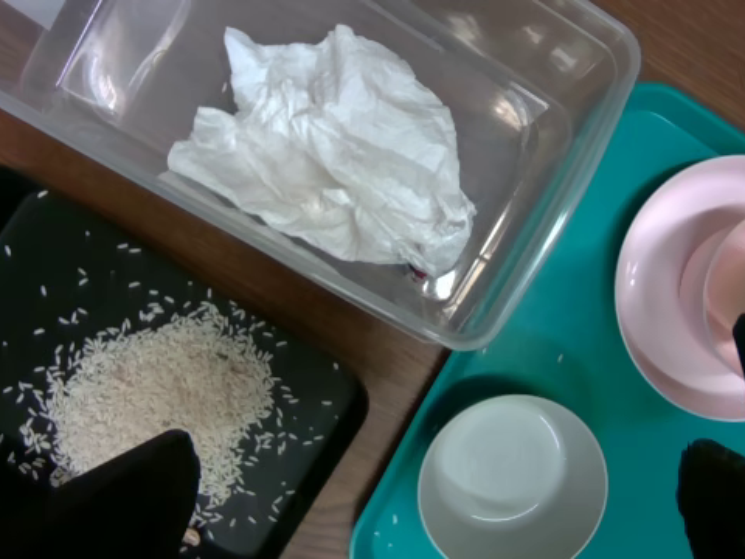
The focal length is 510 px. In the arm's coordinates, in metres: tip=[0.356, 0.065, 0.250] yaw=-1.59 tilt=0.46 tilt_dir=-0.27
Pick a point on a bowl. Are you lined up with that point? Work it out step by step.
Bowl: pixel (512, 475)
Spot straight below the gripper: (394, 323)
Error right in the picture ≈ 0.086 m
Error up in the picture ≈ -0.108 m
Picture right, in the arm's axes = (cos(yaw), sin(yaw)) = (cos(-1.59), sin(-1.59)) = (-0.019, -1.000)
Picture up, in the arm's axes = (-sin(yaw), cos(yaw)) = (1.000, -0.019)
Move = error right · picture right + error up · picture up = 0.086 · (-0.019, -1.000) + (-0.108) · (1.000, -0.019) = (-0.110, -0.084) m
Target = tip + move = (0.356, 0.065) + (-0.110, -0.084) = (0.246, -0.019) m
Length of the move = √((-0.110)² + (-0.084)²) = 0.138 m
Lined up (within 0.02 m)? 0.138 ≥ 0.02, so no
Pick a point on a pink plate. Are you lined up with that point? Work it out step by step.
Pink plate: pixel (730, 187)
Spot straight below the gripper: (394, 323)
Error right in the picture ≈ 0.239 m
Error up in the picture ≈ 0.101 m
Picture right, in the arm's axes = (cos(yaw), sin(yaw)) = (cos(-1.59), sin(-1.59)) = (-0.019, -1.000)
Picture up, in the arm's axes = (-sin(yaw), cos(yaw)) = (1.000, -0.019)
Move = error right · picture right + error up · picture up = 0.239 · (-0.019, -1.000) + 0.101 · (1.000, -0.019) = (0.096, -0.241) m
Target = tip + move = (0.356, 0.065) + (0.096, -0.241) = (0.452, -0.176) m
Length of the move = √(0.096² + (-0.241)²) = 0.259 m
Lined up (within 0.02 m)? 0.259 ≥ 0.02, so no
